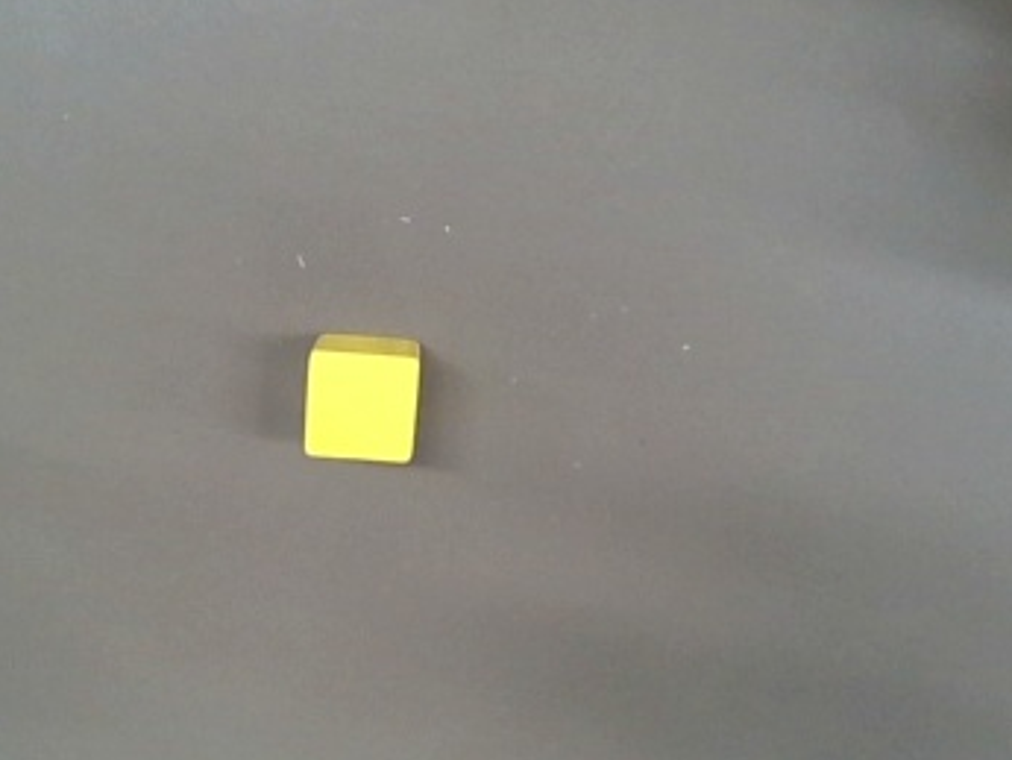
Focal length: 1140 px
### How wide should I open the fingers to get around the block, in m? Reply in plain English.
0.053 meters

